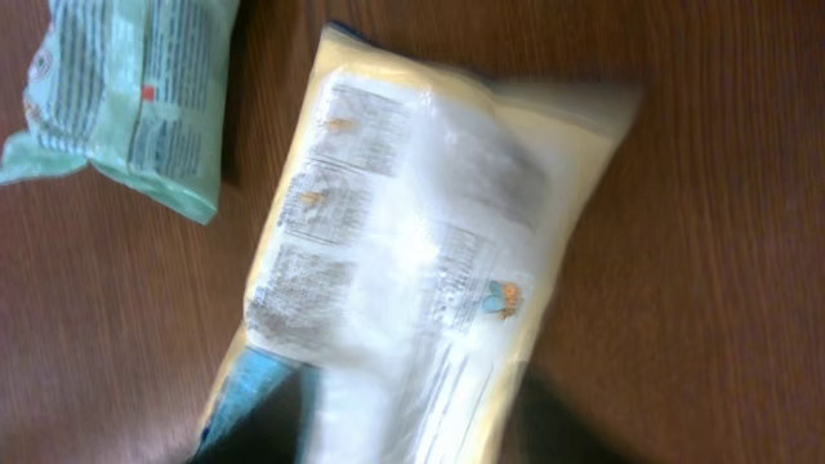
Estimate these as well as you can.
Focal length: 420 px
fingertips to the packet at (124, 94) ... 4 inches to the left; 2 inches up; 4 inches forward
